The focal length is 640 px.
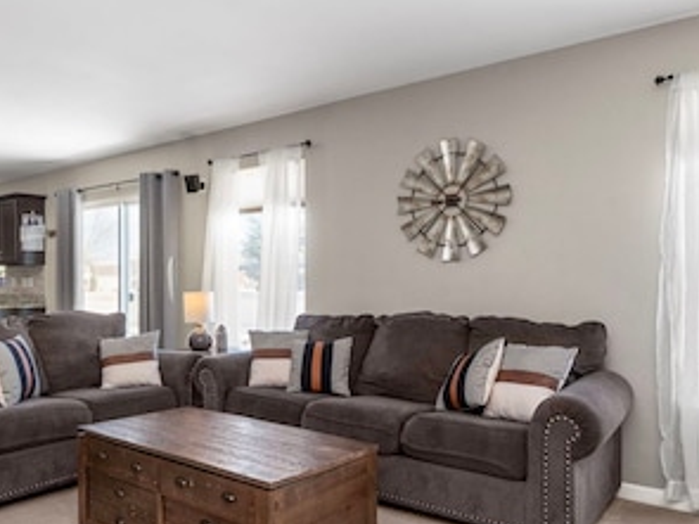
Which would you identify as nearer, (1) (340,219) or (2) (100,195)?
(1) (340,219)

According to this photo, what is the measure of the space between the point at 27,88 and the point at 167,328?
2.42 metres

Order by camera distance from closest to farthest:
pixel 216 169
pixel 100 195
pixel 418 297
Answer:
pixel 418 297 < pixel 216 169 < pixel 100 195

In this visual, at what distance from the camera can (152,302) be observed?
583 centimetres

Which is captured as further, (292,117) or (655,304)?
(292,117)

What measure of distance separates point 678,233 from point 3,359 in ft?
12.3

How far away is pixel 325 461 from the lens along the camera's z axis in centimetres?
256

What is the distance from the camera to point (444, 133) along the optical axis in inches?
171

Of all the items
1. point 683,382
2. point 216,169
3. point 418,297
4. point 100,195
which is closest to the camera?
point 683,382

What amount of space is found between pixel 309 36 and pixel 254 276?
2332 millimetres

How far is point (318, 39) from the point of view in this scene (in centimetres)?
365

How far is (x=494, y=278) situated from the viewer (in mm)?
4102

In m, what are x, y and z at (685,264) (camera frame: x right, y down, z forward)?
(1.69, 0.02, 3.43)

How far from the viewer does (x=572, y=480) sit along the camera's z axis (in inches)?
111

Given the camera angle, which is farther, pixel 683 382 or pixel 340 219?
pixel 340 219

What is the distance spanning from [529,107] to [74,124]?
3.62 metres

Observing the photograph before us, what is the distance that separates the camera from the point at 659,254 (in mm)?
3536

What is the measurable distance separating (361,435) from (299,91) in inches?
97.5

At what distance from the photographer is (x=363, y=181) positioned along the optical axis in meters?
4.72

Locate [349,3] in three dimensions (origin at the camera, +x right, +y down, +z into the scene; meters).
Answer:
(-0.01, -1.26, 3.21)

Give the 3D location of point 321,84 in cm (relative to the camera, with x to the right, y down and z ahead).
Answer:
(-21, -121, 445)

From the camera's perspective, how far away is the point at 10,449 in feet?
10.5

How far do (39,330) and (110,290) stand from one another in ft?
9.48
